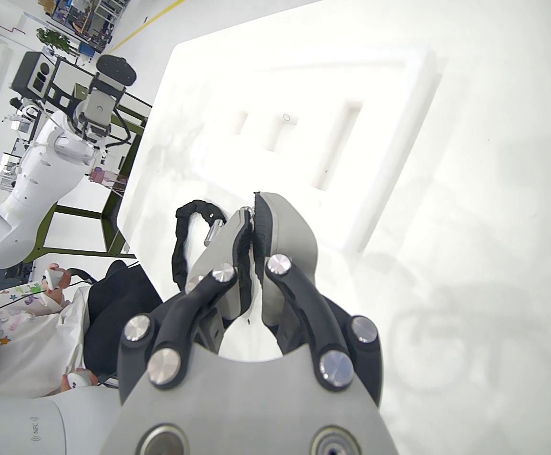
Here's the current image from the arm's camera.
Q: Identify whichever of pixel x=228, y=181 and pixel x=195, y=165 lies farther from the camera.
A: pixel x=195, y=165
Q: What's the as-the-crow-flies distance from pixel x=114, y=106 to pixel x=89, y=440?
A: 53.6 centimetres
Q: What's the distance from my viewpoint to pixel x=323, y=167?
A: 25.1 centimetres
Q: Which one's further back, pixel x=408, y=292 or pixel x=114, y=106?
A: pixel x=114, y=106
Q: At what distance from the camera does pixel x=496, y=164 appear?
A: 18.7 centimetres
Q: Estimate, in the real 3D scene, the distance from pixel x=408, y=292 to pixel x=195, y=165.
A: 35.8 centimetres
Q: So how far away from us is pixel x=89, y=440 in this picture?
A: 30.2 centimetres
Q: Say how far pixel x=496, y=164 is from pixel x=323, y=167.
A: 14.9 centimetres
